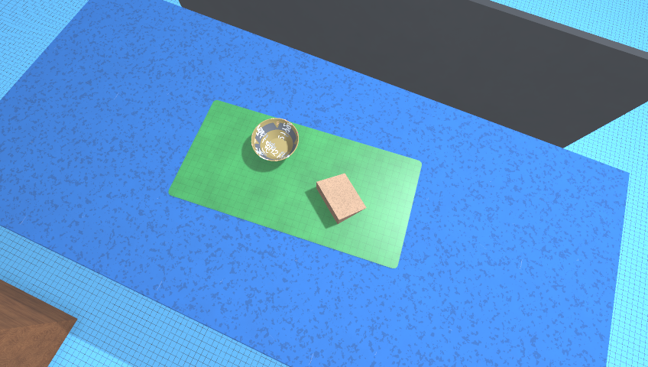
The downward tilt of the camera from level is 72 degrees.
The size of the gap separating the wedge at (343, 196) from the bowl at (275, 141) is 77 mm.
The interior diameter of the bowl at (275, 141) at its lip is 95 mm.
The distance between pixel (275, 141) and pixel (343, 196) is 199 mm.
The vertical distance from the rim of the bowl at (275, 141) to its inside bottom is 43 mm.
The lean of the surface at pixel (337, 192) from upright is 58 degrees.
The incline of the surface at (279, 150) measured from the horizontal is 0 degrees.
